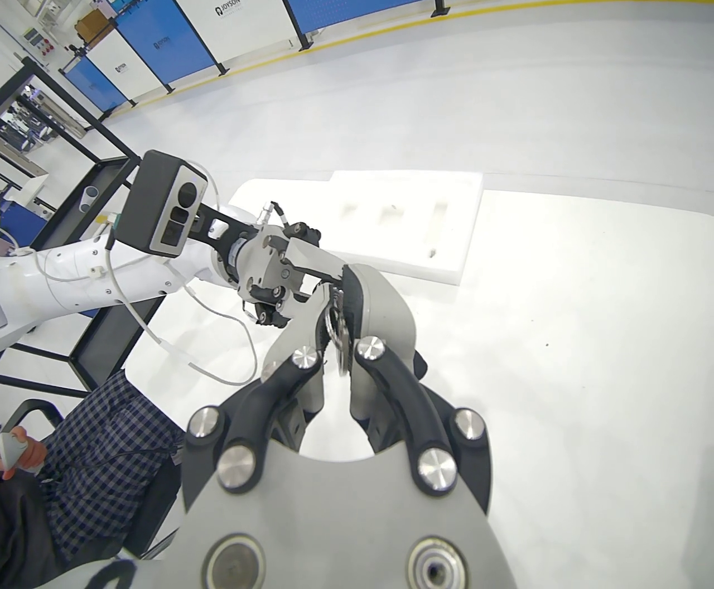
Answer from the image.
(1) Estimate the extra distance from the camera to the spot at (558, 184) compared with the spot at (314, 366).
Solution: Around 0.983 meters deeper.
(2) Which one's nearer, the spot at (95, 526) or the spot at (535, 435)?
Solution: The spot at (535, 435).
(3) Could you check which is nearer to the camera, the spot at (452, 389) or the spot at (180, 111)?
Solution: The spot at (452, 389) is in front.
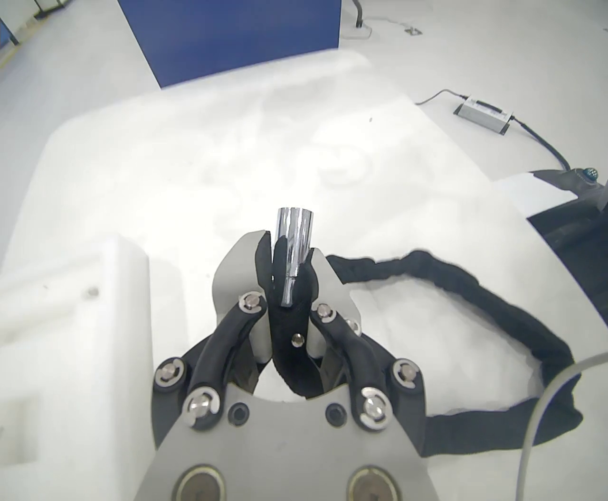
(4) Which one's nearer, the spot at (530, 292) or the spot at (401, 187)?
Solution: The spot at (530, 292).
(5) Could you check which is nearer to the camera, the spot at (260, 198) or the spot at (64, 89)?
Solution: The spot at (260, 198) is in front.
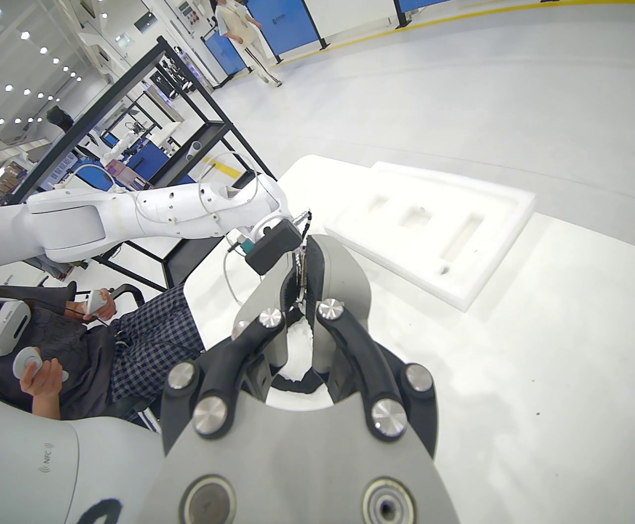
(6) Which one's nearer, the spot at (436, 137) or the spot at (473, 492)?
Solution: The spot at (473, 492).
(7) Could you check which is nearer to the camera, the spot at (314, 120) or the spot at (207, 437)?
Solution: The spot at (207, 437) is in front.
